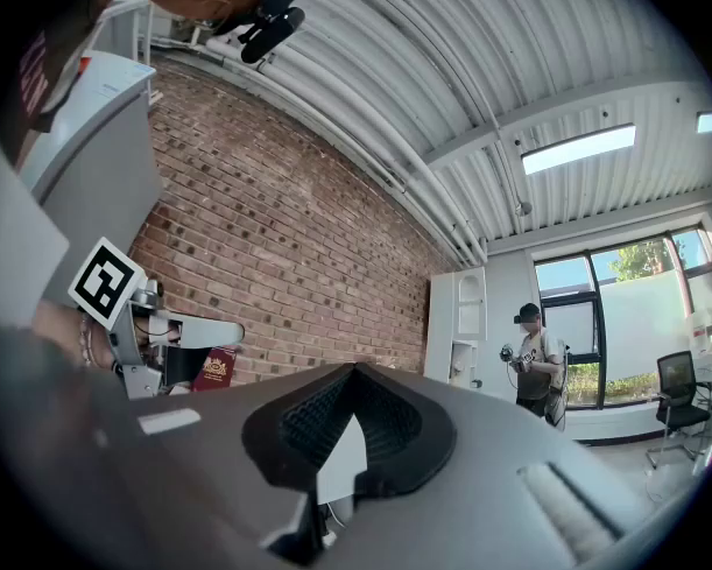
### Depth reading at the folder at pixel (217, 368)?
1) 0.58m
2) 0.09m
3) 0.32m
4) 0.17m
1

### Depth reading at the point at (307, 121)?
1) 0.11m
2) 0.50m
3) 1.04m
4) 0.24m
3

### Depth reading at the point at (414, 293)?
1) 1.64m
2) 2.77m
1

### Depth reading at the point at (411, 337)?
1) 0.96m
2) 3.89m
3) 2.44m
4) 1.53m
4

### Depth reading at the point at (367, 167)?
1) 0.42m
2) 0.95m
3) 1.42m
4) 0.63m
3

